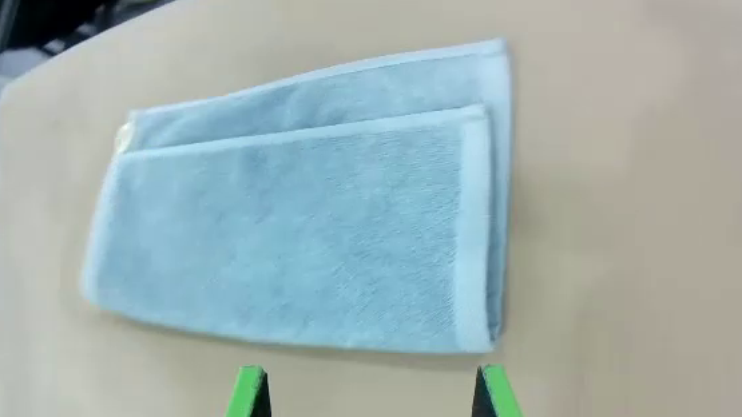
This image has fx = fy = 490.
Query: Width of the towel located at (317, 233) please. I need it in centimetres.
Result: Just about 18.8 cm.
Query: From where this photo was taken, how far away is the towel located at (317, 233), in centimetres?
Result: I'd say 31.6 cm.
